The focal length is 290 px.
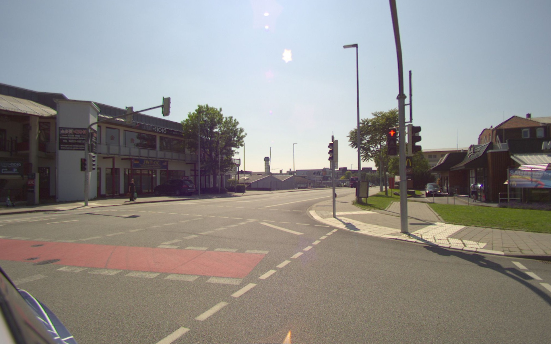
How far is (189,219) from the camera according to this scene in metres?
11.0

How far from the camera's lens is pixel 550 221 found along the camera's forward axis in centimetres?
900

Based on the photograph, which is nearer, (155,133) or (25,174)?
(25,174)

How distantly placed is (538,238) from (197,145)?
31.9 meters

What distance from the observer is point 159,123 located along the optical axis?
34.4 meters

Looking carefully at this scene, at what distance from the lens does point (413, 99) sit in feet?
27.0

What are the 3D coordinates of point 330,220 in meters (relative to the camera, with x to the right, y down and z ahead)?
(2.26, 1.84, 11.00)

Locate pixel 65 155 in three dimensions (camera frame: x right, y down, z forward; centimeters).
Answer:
(-1600, -119, 2231)

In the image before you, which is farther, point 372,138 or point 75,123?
point 372,138

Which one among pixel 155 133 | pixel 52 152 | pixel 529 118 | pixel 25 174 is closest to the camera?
pixel 25 174

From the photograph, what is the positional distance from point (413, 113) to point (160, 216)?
9.80m

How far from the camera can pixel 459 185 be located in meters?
35.8

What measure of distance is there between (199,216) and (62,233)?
184 inches

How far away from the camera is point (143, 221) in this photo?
10.4m

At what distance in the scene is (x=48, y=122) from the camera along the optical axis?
2587cm

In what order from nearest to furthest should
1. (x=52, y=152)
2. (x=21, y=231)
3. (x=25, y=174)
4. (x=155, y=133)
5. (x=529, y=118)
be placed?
1. (x=21, y=231)
2. (x=25, y=174)
3. (x=52, y=152)
4. (x=155, y=133)
5. (x=529, y=118)

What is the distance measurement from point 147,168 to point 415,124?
30532mm

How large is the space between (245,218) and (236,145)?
27.0 meters

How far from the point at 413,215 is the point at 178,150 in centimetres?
3440

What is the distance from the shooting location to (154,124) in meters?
33.5

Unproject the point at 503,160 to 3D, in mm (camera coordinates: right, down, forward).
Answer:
(19788, -899, 24421)

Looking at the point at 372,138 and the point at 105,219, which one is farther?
the point at 372,138

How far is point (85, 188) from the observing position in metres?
22.7
